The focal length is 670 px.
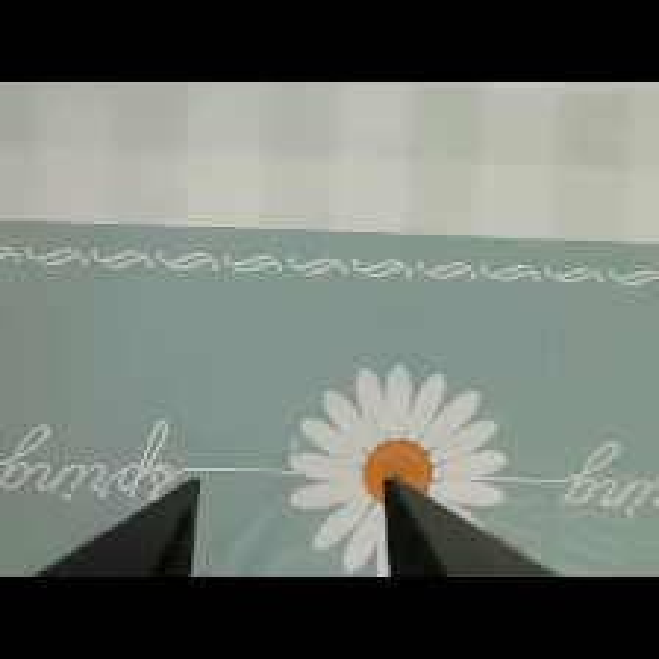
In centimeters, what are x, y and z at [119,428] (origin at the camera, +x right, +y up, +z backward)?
(-9.1, -3.3, -36.9)

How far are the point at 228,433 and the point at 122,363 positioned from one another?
2.73 inches

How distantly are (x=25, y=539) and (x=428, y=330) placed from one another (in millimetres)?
250

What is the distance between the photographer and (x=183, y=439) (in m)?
0.37

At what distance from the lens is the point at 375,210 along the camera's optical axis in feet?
1.21

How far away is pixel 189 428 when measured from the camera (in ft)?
1.22

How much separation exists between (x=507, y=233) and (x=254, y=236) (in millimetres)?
139

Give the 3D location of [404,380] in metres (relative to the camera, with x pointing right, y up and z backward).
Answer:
(0.066, -0.008, -0.374)

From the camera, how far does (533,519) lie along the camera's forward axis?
0.38 m

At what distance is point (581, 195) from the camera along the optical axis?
0.37 meters

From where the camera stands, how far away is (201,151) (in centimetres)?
36.0

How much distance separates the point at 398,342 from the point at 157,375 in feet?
0.44

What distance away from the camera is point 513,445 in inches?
14.89

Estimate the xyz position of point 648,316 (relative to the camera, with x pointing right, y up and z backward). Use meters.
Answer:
(0.202, 0.028, -0.377)

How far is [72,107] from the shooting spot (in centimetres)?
35.5

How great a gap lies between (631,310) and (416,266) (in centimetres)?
12.3

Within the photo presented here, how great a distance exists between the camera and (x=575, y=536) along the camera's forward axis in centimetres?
38.1
